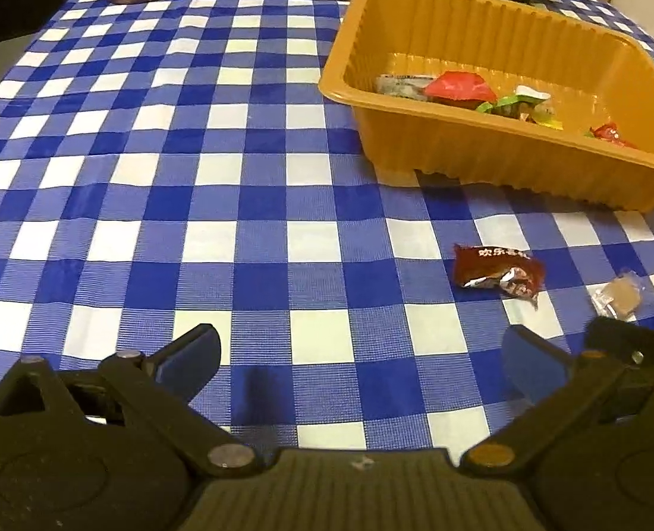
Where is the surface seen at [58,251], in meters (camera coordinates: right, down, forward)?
(-0.153, -0.004, 0.219)

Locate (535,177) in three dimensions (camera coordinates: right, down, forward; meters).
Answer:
(0.131, -0.053, 0.252)

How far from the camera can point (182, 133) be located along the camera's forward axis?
11.14 inches

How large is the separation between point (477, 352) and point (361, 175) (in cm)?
13.1

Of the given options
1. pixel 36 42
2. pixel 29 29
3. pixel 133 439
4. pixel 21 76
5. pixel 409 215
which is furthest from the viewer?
pixel 29 29

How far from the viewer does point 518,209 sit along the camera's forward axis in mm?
258

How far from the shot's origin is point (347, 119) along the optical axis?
0.994 ft

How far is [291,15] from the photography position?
1.330 feet

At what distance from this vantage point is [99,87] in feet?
1.031

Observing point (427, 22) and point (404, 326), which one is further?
point (427, 22)

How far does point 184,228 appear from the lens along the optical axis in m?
0.236

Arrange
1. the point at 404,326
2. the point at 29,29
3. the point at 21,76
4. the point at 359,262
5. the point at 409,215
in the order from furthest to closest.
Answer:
1. the point at 29,29
2. the point at 21,76
3. the point at 409,215
4. the point at 359,262
5. the point at 404,326

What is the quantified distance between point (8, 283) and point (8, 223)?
4.8cm

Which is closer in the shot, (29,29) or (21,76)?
(21,76)

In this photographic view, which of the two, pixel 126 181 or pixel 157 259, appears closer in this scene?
pixel 157 259

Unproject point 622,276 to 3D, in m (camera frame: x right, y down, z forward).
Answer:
(0.173, 0.011, 0.219)

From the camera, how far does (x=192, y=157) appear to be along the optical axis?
0.270 metres

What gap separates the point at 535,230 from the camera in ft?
0.818

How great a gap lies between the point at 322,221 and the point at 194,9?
1.087 feet

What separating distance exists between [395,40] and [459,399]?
313 mm

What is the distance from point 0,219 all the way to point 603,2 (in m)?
0.884

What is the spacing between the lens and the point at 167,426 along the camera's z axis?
71mm

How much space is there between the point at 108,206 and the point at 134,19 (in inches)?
11.21
